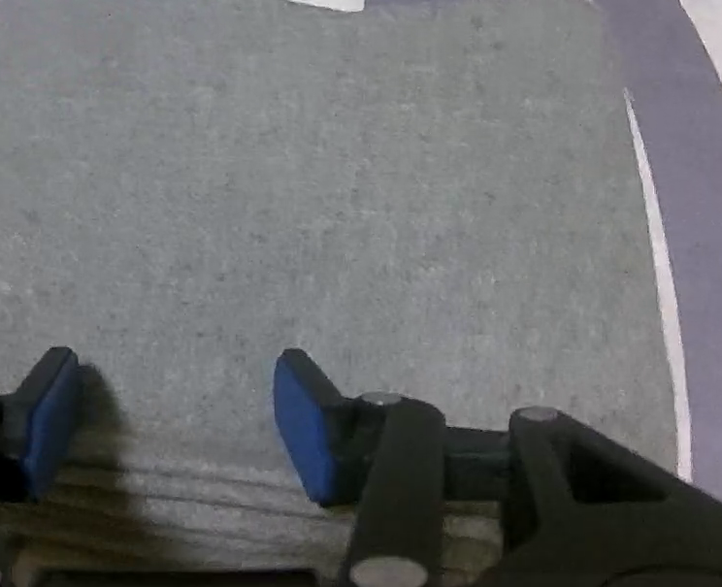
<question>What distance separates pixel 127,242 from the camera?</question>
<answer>roughly 0.160m</answer>
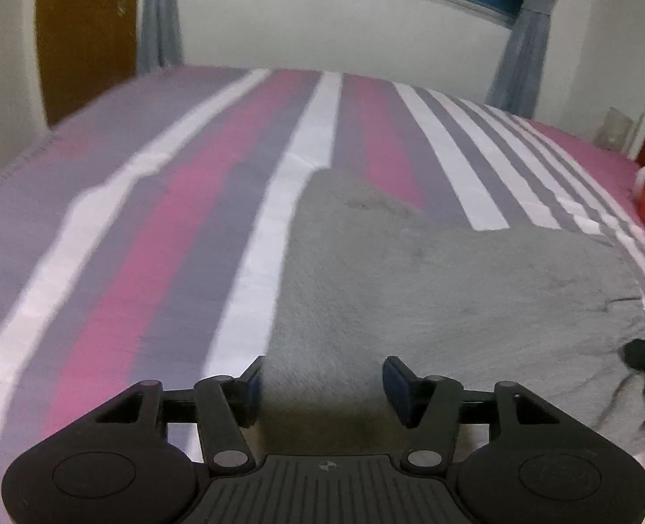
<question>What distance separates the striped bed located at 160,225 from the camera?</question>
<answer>roughly 0.281m</answer>
